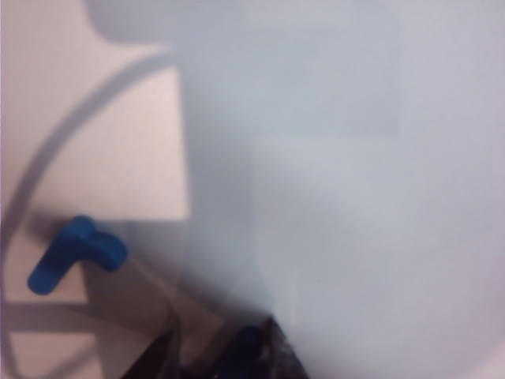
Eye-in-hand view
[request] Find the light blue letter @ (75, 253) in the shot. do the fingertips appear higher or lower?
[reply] lower
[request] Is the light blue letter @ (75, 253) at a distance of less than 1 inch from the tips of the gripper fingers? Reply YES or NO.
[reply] NO
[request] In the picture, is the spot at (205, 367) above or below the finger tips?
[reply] below
